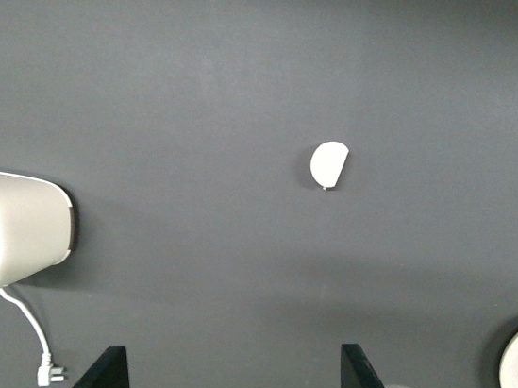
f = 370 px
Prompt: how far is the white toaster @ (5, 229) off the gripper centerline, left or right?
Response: Looks like 28.4 centimeters left.

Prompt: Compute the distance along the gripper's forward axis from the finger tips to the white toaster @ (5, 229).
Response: About 26.0 centimeters, forward only.

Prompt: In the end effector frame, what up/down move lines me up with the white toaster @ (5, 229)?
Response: A correction of 4.0 centimeters up.

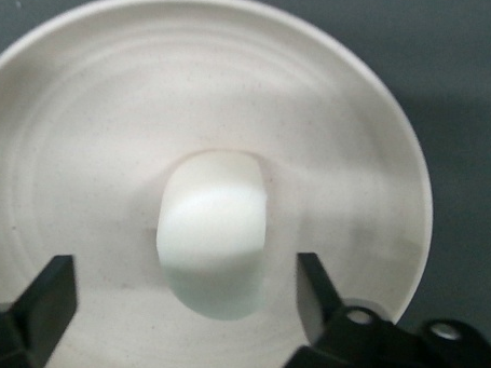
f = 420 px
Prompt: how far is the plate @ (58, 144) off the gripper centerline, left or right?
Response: Looks like 5.6 centimeters left.

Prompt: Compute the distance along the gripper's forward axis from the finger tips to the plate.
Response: About 2.0 centimeters, forward only.

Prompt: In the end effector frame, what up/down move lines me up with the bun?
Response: A correction of 2.4 centimeters up.

